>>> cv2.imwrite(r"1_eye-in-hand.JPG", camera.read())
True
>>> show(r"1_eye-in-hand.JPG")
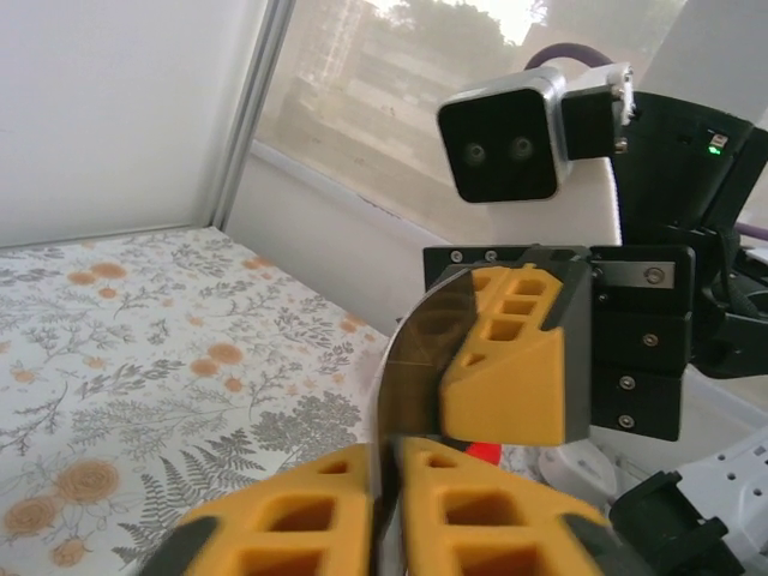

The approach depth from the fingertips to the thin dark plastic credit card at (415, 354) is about 25 mm.
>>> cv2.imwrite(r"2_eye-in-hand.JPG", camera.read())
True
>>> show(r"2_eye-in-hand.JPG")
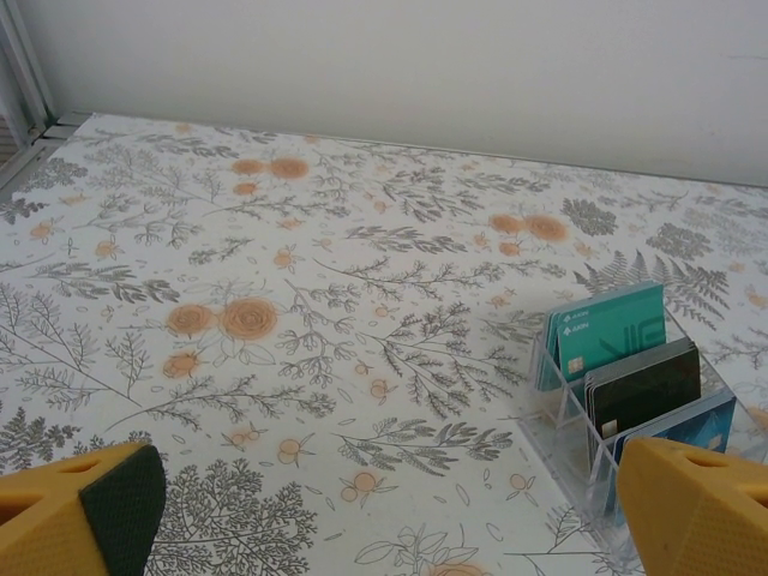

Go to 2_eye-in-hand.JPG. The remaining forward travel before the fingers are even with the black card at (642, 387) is 148 mm.
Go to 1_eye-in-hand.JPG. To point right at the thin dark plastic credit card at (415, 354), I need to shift 7 mm to the right and 9 mm up.
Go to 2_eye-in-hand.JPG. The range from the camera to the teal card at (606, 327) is 280 mm.
